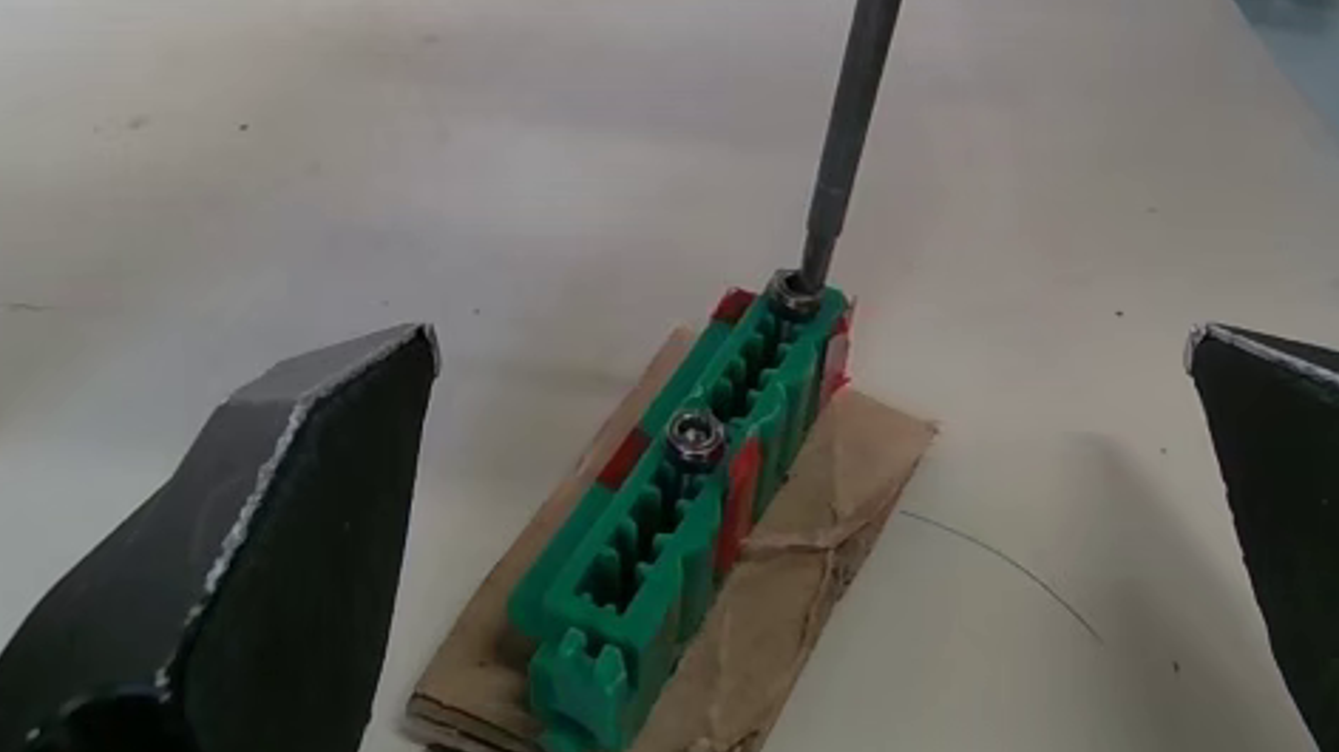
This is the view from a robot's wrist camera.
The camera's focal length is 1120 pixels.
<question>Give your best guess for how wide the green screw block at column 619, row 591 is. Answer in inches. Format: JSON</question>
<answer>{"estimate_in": 0.5}</answer>
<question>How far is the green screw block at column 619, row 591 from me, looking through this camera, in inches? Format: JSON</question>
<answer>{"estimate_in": 3.5}</answer>
